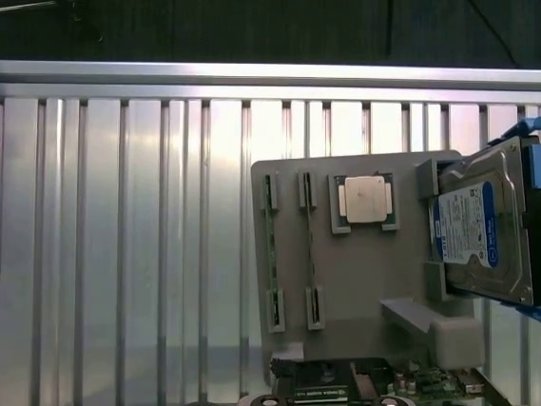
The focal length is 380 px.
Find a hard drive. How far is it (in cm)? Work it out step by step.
Location: (495, 214)
Opposite edges: (495, 143), (499, 299)
Span in pixels = √((499 - 495)² + (299 - 143)²) = 156 px
Real span ≈ 10.3 cm
Depth = focal length · real span / span in pixels = 380 · 10.3 / 156 = 25.1 cm
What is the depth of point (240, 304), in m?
0.361
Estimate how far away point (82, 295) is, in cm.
35.6
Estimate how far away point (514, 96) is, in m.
0.378
